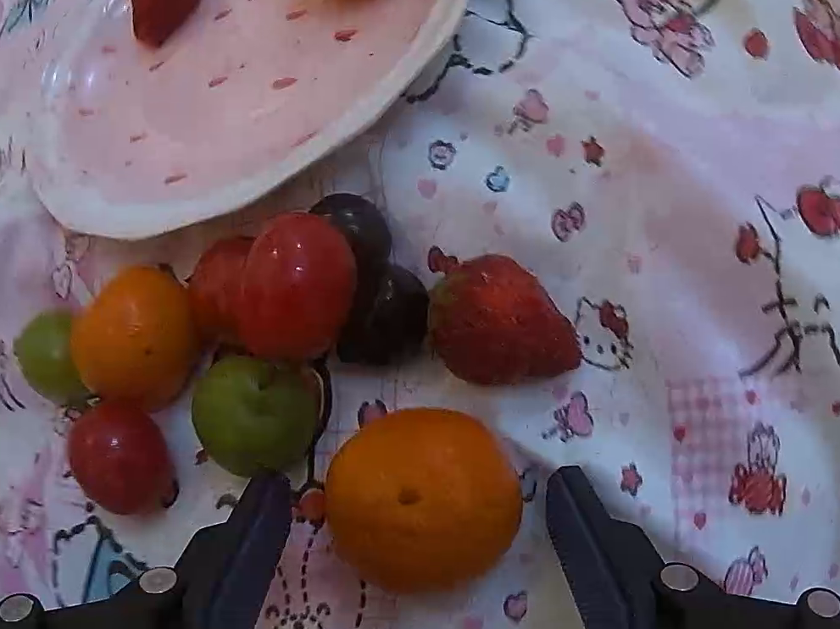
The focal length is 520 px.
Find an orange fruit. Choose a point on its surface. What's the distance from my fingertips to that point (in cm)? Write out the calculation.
Where the fingertips would meet: pixel (423, 488), depth ≈ 12.9 cm
Orange fruit: pixel (423, 490), depth ≈ 9.7 cm
Forward = object depth - fingertip depth = 9.7 - 12.9 = -3.2 cm
Right of the fingertips ≈ 0.0 cm
Down from the fingertips ≈ -0.9 cm
Distance = √(forward² + right² + down²) = √((-3.2)² + 0.0² + (-0.9)²) = 3.3 cm
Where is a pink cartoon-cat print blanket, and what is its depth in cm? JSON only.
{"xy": [771, 81], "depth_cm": 12.0}
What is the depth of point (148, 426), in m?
0.133
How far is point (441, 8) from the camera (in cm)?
13.6
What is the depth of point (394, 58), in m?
0.152
